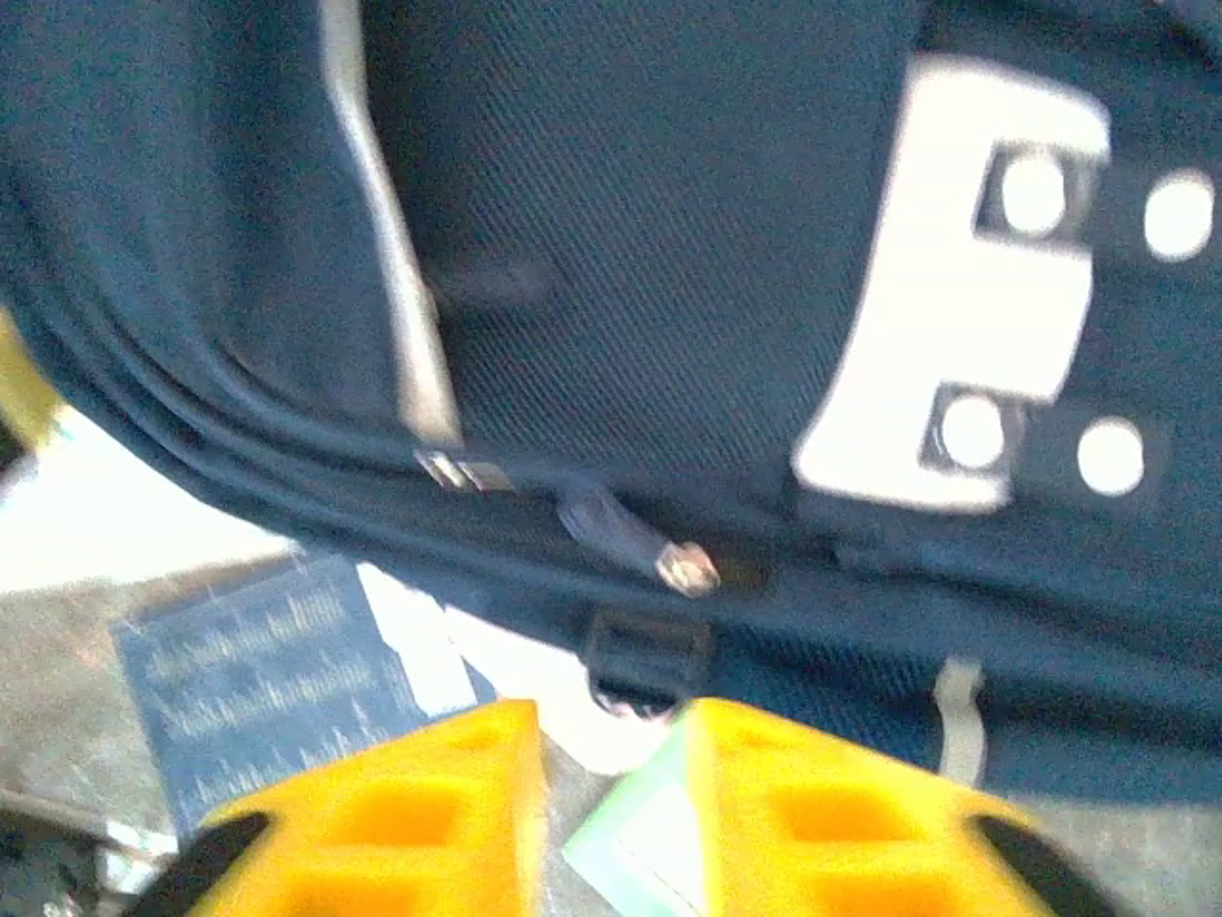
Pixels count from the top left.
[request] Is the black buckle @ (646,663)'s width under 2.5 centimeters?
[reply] No.
